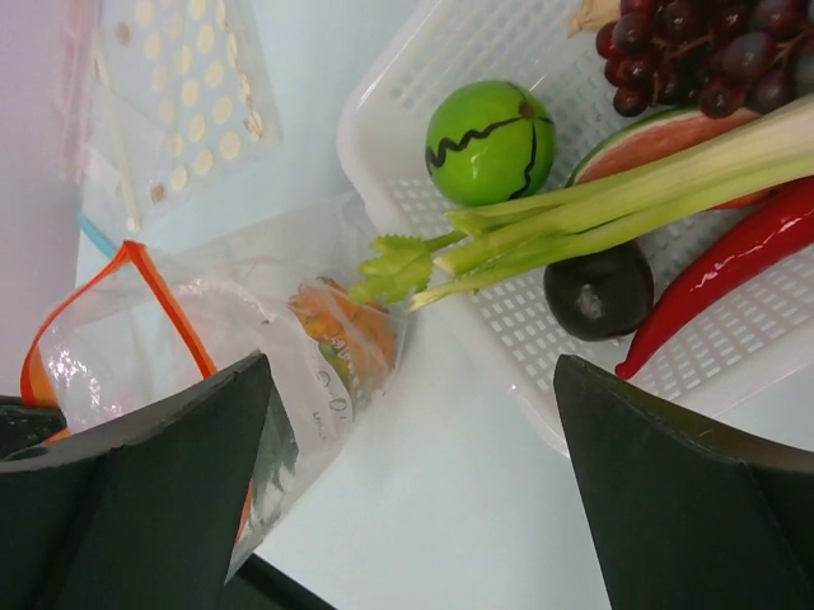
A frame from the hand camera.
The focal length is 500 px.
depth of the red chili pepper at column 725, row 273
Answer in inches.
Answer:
about 11.2 in
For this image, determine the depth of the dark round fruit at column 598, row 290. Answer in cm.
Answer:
about 29.1 cm
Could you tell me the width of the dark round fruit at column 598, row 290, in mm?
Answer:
about 60 mm
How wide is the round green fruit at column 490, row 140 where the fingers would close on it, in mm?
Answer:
about 81 mm
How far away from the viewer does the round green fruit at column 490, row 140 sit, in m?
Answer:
about 0.288 m
